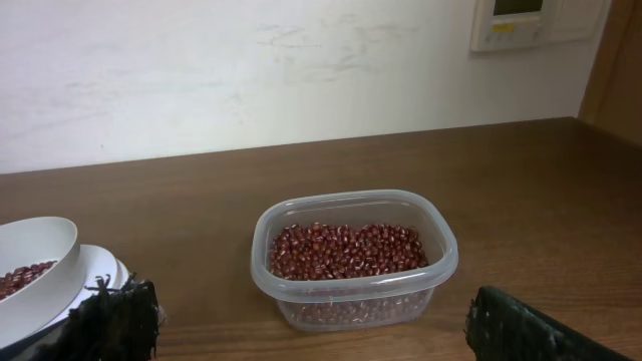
Give me the depth of the bowl at (331, 305). (in centimeters) Just the number. 24.0
How wide is the bowl at (331, 305) from the gripper's point of view, in centimeters? Just the number. 15.4
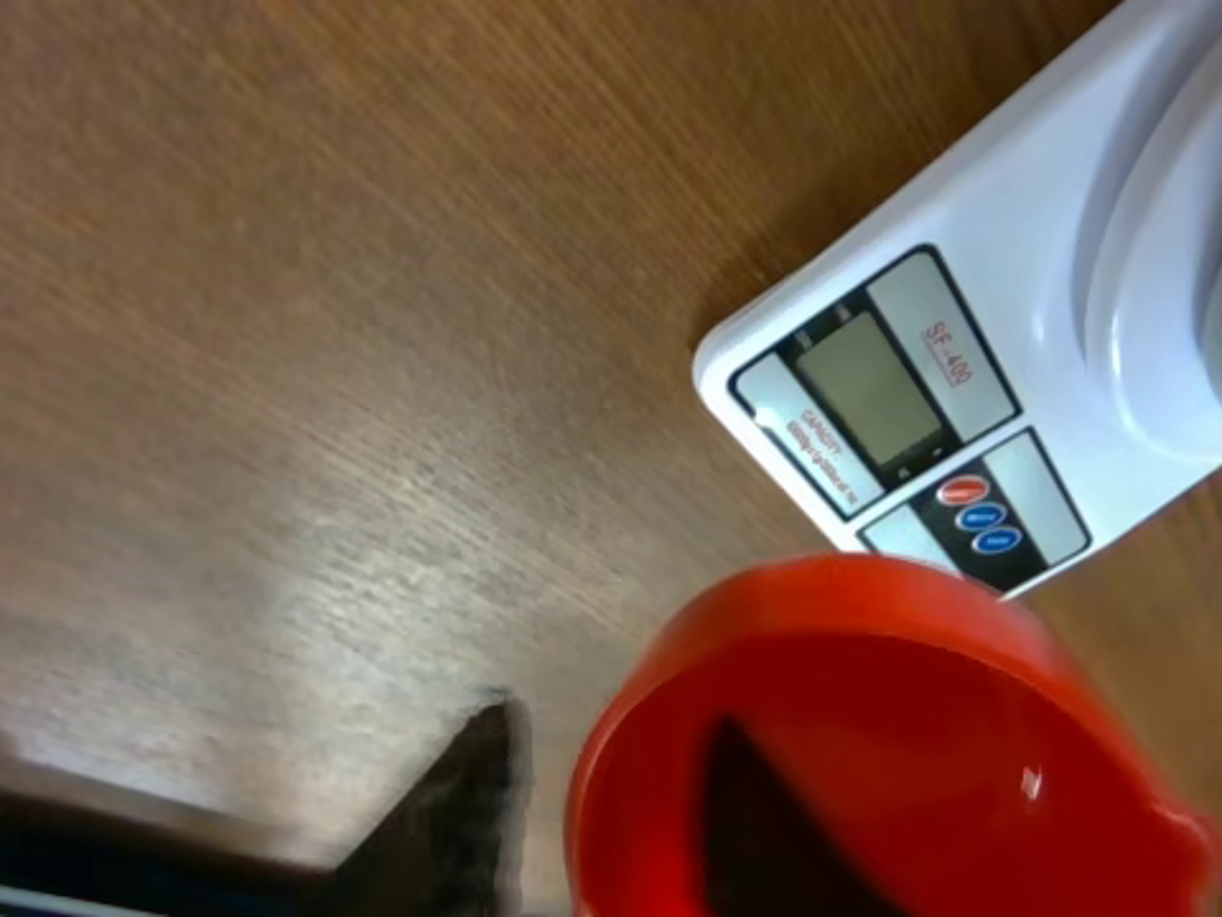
Give me the depth of the scale. (in centimeters) Just the number. 21.0
How wide is the display from the gripper's point of view, in centimeters? Just the number. 2.0
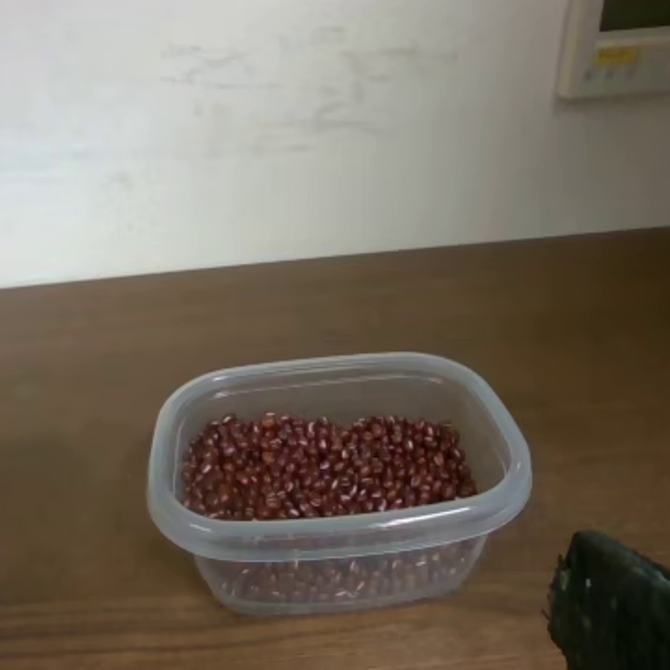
Give me the depth of the bowl at (393, 557). (in centimeters) Just the number. 24.3
